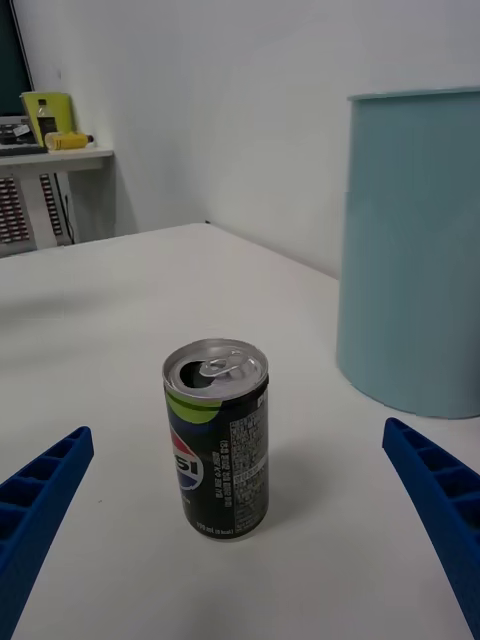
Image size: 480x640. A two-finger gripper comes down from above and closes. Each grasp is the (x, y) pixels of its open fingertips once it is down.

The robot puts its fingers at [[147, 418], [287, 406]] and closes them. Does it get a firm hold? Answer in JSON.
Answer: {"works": true}

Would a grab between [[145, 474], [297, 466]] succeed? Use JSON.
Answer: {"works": false, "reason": "slips"}

